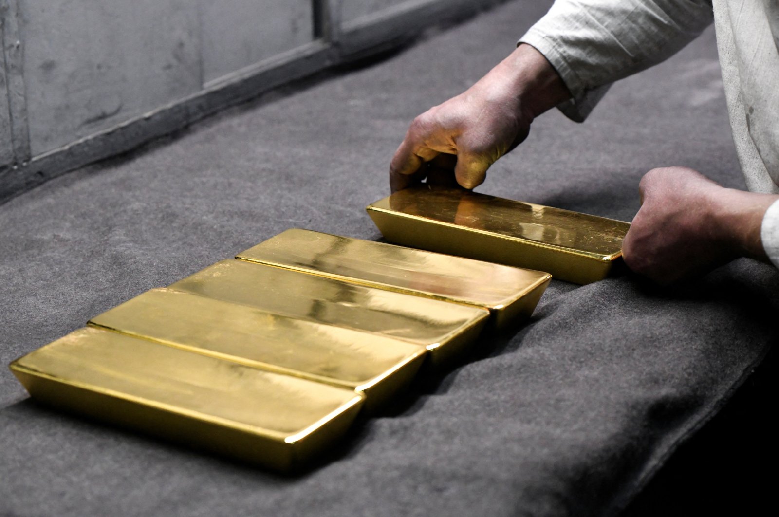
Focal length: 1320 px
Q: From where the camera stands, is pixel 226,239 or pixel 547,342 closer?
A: pixel 547,342
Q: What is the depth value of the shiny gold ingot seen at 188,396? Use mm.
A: 869
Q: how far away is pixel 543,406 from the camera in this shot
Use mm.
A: 896
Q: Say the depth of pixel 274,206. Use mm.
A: 1288
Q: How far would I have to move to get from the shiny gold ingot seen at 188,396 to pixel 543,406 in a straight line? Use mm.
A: 239
